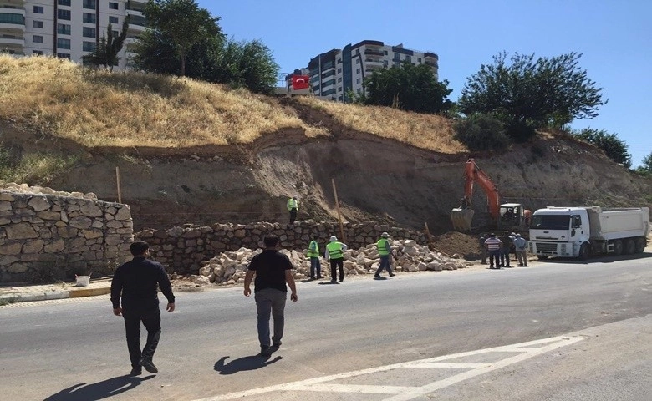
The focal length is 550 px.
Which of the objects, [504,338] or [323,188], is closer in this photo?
[504,338]

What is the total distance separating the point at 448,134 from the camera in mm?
38281

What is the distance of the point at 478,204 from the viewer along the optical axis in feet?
108

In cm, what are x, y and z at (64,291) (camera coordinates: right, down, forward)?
(-628, 218, 1320)

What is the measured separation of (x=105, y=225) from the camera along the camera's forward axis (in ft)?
53.4

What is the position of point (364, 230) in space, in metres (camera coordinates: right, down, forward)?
(1.64, 1.32, 23.70)

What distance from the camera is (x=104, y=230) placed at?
53.2ft

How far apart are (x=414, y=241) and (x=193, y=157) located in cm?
982

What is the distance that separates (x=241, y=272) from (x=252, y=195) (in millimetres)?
7138

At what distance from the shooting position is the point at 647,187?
1738 inches

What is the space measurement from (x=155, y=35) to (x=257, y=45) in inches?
316

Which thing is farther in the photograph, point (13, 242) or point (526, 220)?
point (526, 220)

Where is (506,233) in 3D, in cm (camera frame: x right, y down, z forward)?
(901, 164, 2736)

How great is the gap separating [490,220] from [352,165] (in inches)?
318

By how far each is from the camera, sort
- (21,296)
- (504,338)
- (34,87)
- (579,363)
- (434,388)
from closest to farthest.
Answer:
(434,388), (579,363), (504,338), (21,296), (34,87)

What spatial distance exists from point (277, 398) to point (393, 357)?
2109 mm

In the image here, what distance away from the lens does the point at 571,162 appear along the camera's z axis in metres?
41.5

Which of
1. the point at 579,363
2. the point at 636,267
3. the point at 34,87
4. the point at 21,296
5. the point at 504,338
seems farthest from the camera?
the point at 34,87

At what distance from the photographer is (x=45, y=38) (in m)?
73.8

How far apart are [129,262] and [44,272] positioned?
10.3 m

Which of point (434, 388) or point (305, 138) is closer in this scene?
point (434, 388)

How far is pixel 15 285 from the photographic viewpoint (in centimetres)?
1400

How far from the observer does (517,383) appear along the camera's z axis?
5.83m
